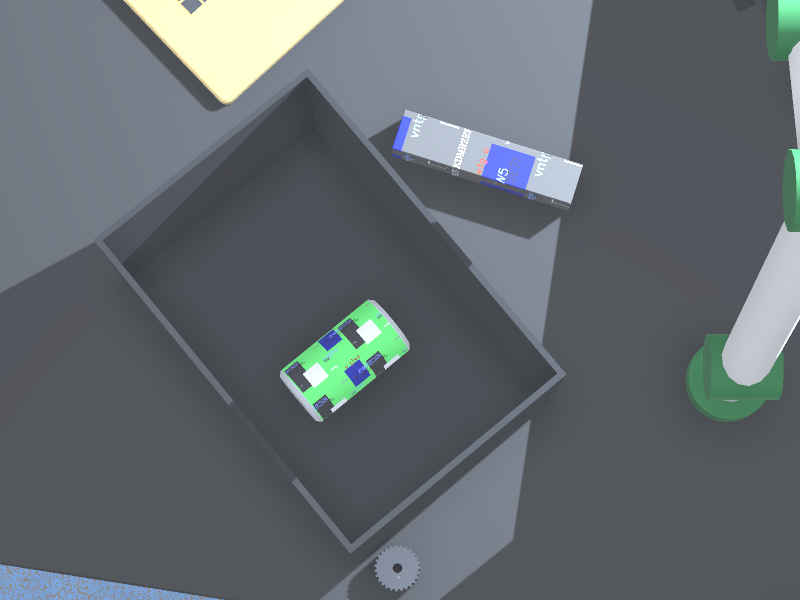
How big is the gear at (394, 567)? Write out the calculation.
True span ≈ 4.4 cm
Edges: (376, 560), (417, 576)
Span in pixels = √((417 - 376)² + (576 - 560)²) = 44 px
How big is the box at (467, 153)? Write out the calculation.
True span ≈ 19.1 cm
Edges: (397, 132), (575, 187)
Span in pixels = √((575 - 397)² + (187 - 132)²) = 186 px
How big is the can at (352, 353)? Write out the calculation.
True span ≈ 12.3 cm
Edges: (297, 399), (392, 321)
Span in pixels = √((392 - 297)² + (399 - 321)²) = 123 px
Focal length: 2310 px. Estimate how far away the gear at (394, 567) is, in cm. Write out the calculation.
Depth = focal length · true span / span in pixels = 2310 · 4.4 / 44 = 231.0 cm
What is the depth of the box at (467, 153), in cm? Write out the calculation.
Depth = focal length · true span / span in pixels = 2310 · 19.1 / 186 = 237.2 cm
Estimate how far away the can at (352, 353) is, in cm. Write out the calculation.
Depth = focal length · true span / span in pixels = 2310 · 12.3 / 123 = 231.0 cm
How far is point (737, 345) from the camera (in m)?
2.137
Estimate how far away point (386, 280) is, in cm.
238.2
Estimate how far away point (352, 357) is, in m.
2.304
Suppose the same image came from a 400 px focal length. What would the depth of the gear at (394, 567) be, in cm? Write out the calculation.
Depth = focal length · true span / span in pixels = 400 · 4.4 / 44 = 40.0 cm
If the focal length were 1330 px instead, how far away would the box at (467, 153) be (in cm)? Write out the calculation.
Depth = focal length · true span / span in pixels = 1330 · 19.1 / 186 = 136.6 cm
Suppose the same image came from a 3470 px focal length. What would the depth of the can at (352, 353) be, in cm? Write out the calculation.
Depth = focal length · true span / span in pixels = 3470 · 12.3 / 123 = 347.0 cm
